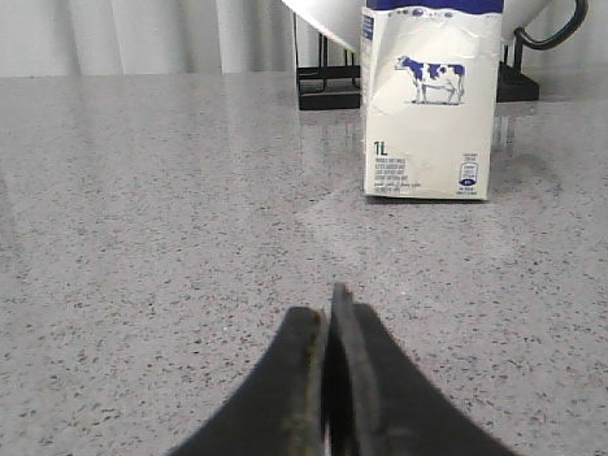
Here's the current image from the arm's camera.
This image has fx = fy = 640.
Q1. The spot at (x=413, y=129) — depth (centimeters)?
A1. 35.8 centimeters

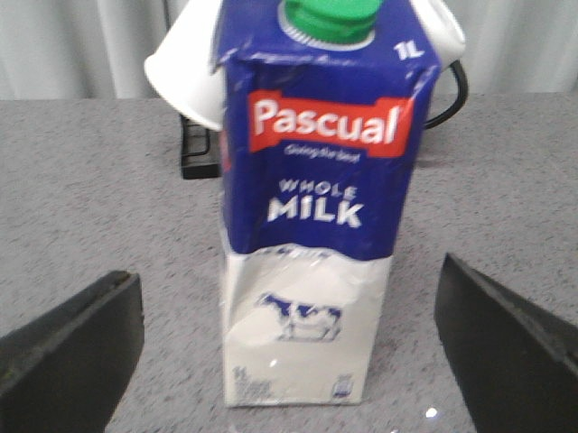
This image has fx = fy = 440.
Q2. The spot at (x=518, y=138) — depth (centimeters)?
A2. 49.0 centimeters

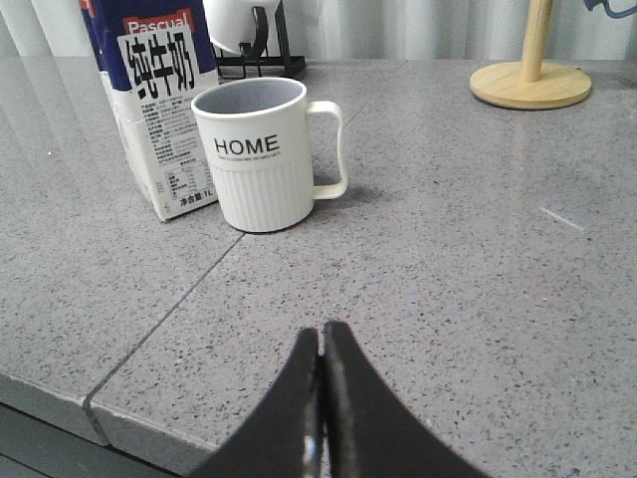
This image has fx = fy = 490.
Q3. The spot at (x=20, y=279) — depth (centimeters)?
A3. 35.9 centimeters

